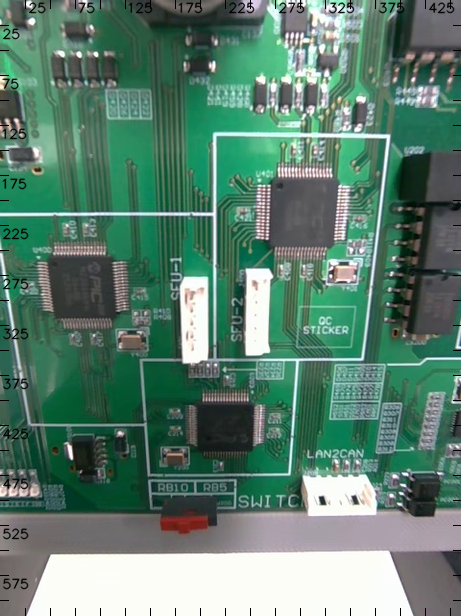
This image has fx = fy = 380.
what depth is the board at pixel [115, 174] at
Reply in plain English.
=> Roughly 5.4 cm from the viewpoint.
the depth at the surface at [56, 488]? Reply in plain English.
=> Around 7.1 cm.
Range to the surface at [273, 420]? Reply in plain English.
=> Its depth is about 6.7 cm.
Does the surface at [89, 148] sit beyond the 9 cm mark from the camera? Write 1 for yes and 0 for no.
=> 0
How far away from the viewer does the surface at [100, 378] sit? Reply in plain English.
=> Maybe 6.4 cm.
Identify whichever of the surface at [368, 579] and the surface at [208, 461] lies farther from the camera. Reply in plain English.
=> I think the surface at [368, 579].
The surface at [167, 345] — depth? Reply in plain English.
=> That's 6.2 cm.
